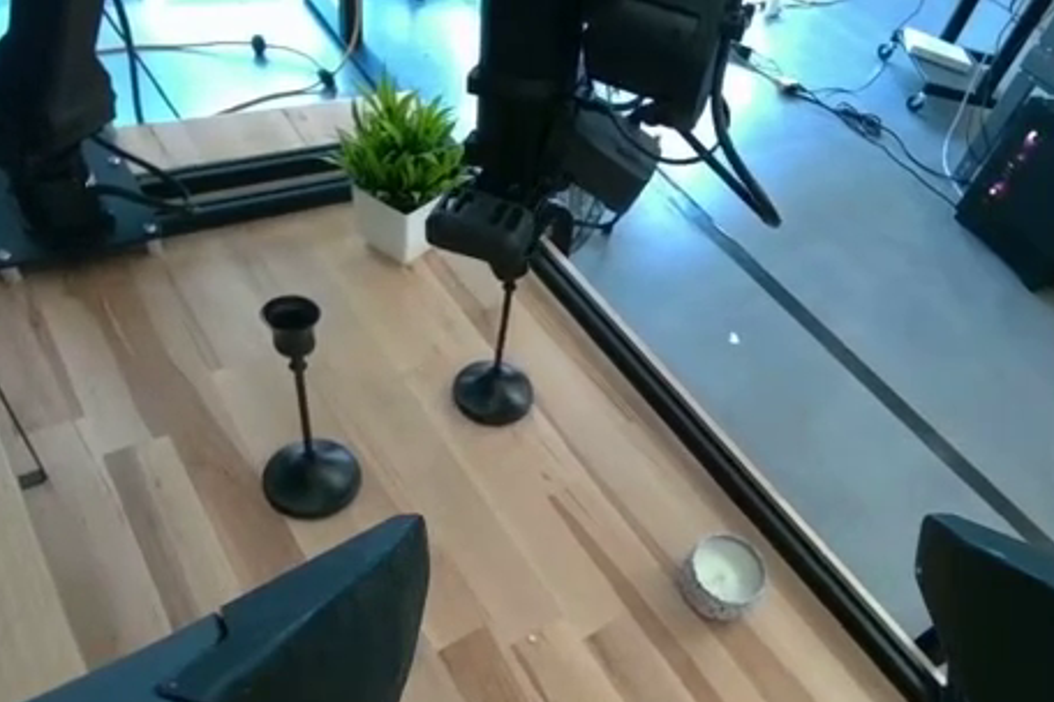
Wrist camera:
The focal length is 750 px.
Can I get the width of the candle holder near [724, 571]?

0.067 meters

If I'm looking through this camera, how far away is the candlestick holder near [493, 386]?

0.645 meters

Calculate the distance from the candlestick holder near [493, 386] to the candle holder near [724, 571].

0.248 meters

